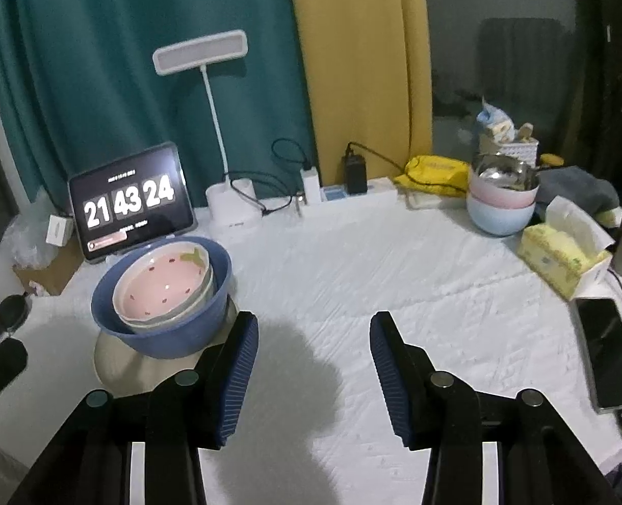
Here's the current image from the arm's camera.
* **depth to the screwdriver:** not in view
